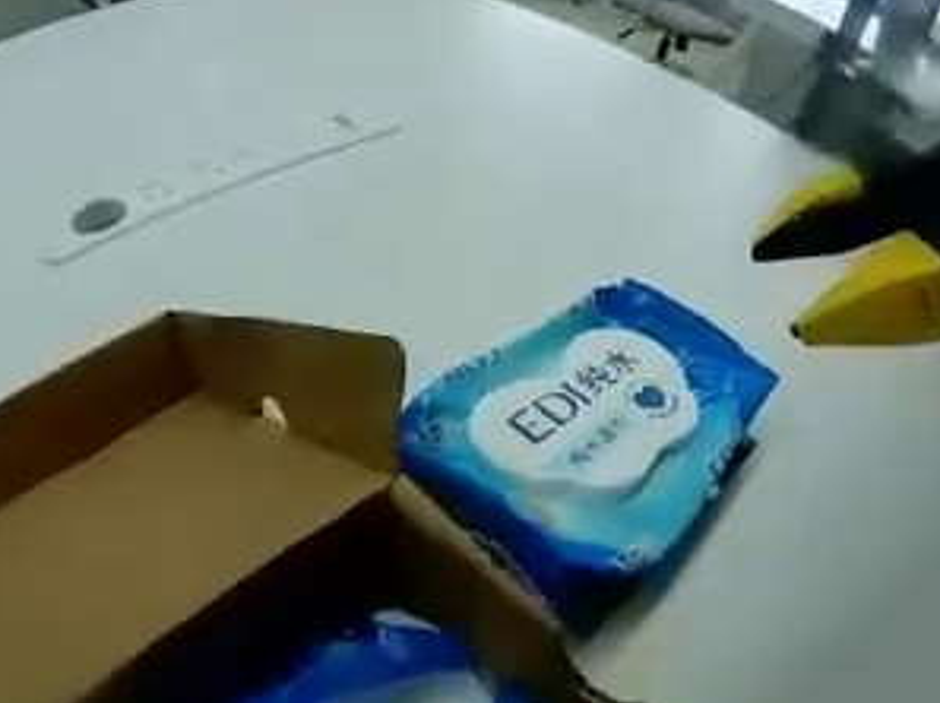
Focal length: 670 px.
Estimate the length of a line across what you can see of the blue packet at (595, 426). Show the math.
True span ≈ 11.4 cm
Edges: (506, 342), (695, 521)
Span in pixels = √((695 - 506)² + (521 - 342)²) = 260 px
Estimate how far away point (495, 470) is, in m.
0.256
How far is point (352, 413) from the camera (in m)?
0.200
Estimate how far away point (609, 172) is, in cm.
50.9
